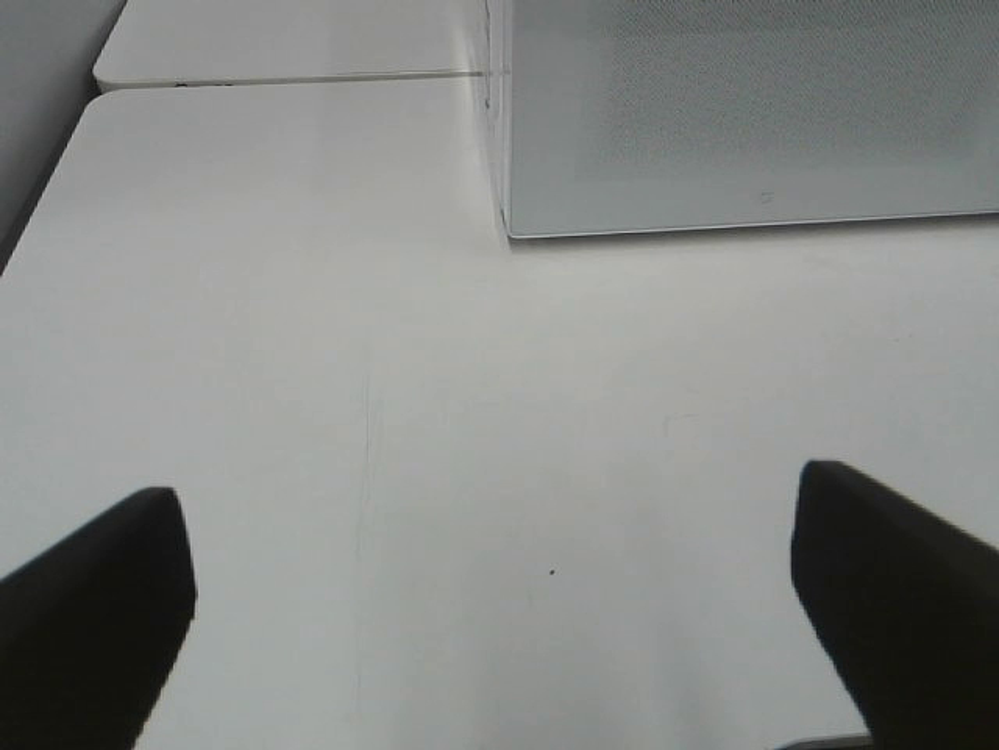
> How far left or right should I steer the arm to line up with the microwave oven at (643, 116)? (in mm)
Right by 94 millimeters.
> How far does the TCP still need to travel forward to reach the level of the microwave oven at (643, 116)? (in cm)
Roughly 38.1 centimeters.
